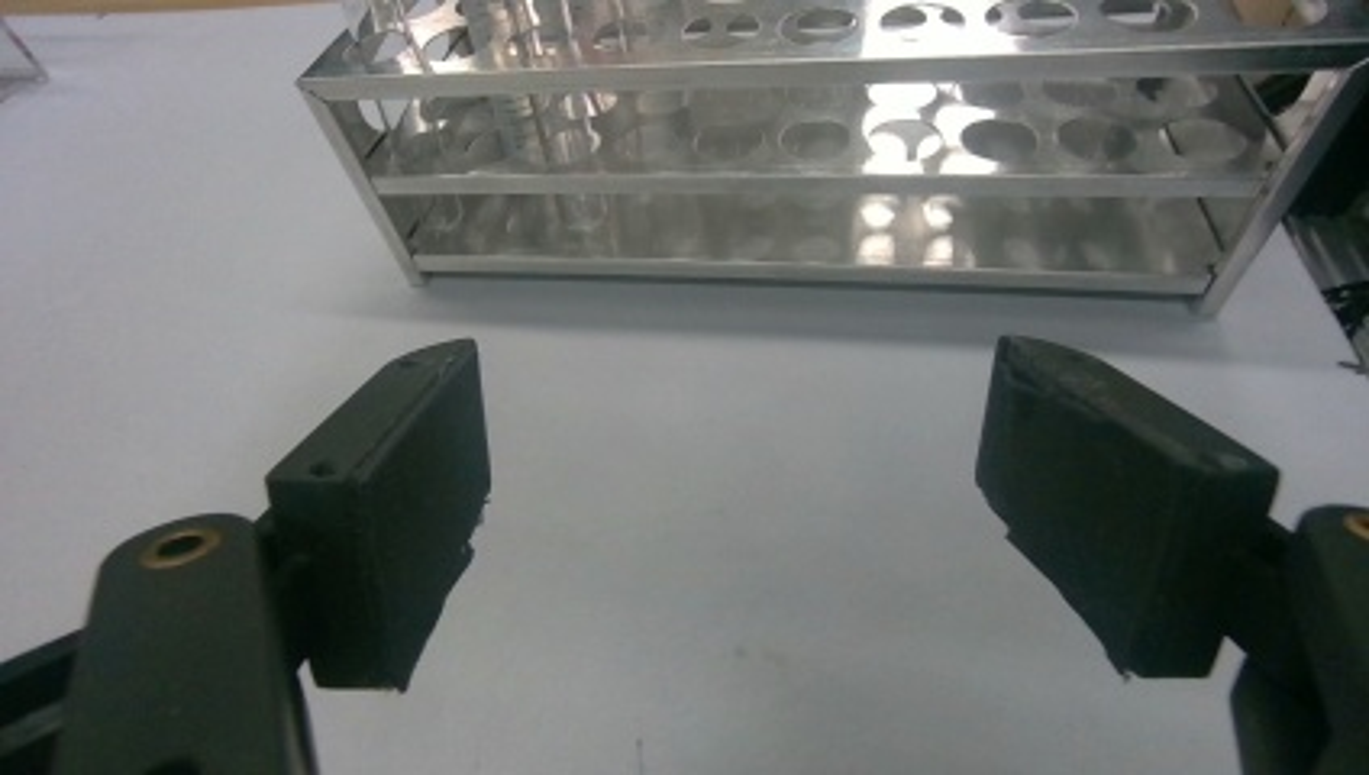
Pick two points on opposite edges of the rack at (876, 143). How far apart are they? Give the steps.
Actual span ~ 23.9 cm
Edge pixels: (340, 156), (1315, 156)
Apparent span = 1315 - 340 = 975 px
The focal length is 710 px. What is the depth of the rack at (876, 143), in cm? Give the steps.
Depth = focal length * actual span / apparent span = 710 * 23.9 / 975 = 17.4 cm
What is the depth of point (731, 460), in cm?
17.6
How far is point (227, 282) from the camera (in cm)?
25.1
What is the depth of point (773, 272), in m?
0.20
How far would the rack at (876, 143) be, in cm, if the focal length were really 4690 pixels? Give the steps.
Depth = focal length * actual span / apparent span = 4690 * 23.9 / 975 = 115.0 cm
